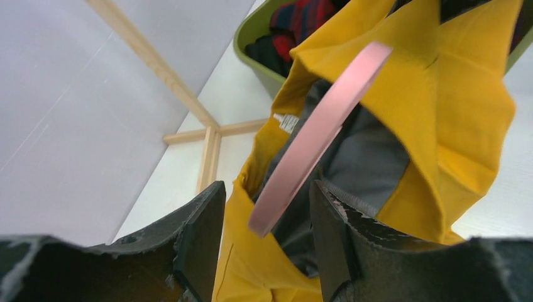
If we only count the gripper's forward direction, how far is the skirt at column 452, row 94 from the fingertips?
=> Approximately 10.8 cm.
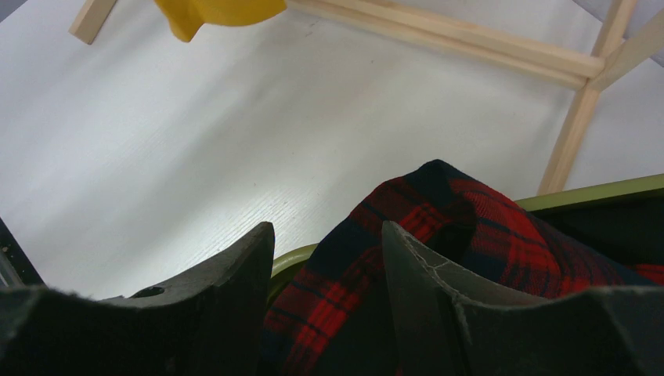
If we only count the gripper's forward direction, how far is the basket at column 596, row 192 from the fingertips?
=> Approximately 4.8 cm.
